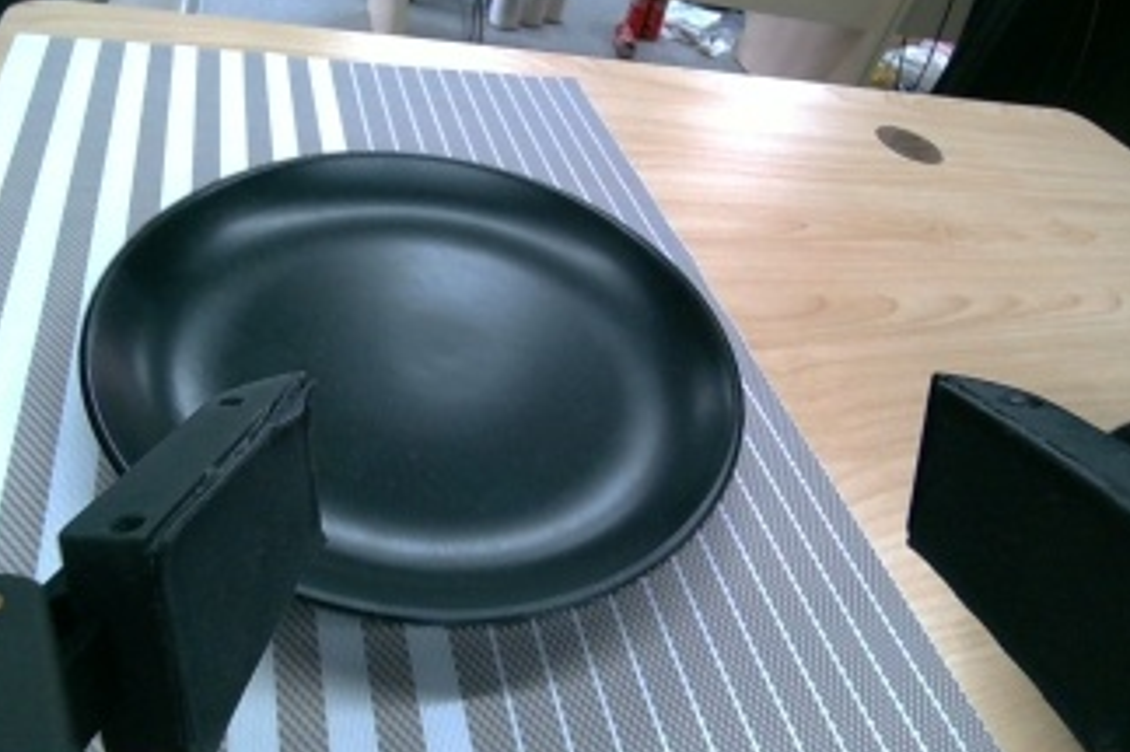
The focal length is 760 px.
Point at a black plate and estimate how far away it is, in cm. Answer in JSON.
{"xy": [509, 344], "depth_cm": 29.0}
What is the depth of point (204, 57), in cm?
39.2
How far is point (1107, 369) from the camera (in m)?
0.382
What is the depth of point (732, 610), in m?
0.234
